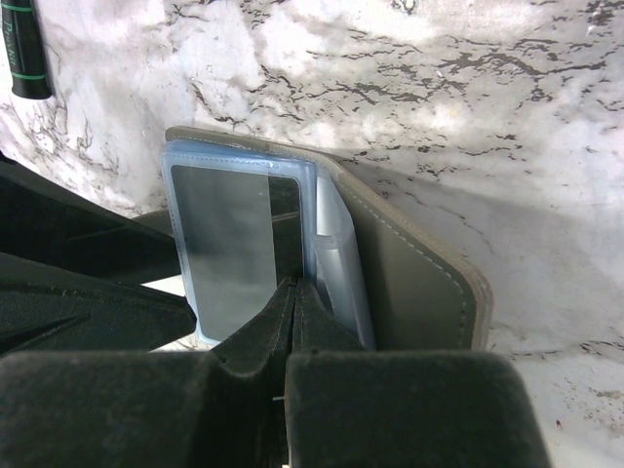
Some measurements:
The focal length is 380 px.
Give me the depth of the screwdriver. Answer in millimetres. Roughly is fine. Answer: 207 millimetres
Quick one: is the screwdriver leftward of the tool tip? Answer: Yes
